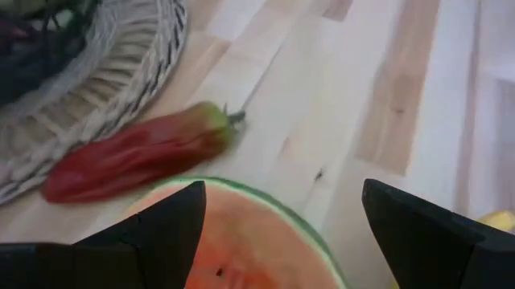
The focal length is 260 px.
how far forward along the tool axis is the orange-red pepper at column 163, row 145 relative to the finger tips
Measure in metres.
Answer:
0.058 metres
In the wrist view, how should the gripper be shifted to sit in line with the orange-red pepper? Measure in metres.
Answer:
Left by 0.071 metres and up by 0.000 metres
